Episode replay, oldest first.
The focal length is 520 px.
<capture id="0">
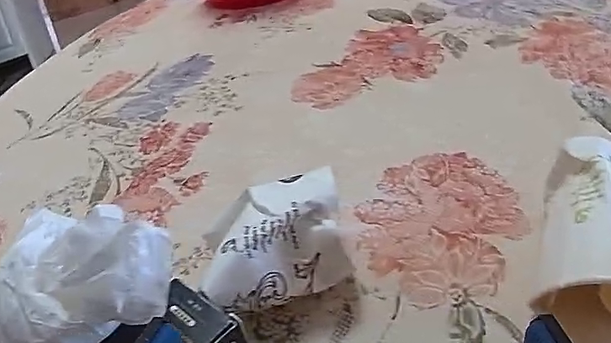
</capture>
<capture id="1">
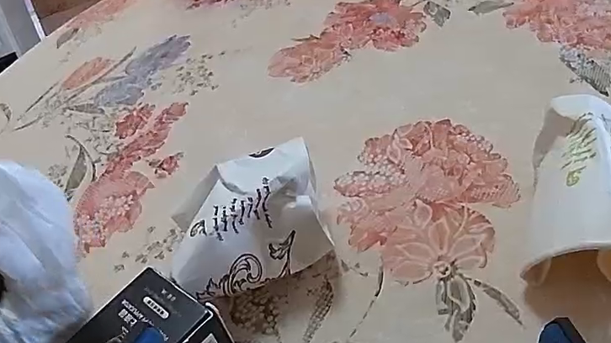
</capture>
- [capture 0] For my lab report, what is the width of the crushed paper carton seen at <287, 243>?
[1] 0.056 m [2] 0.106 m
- [1] 0.056 m
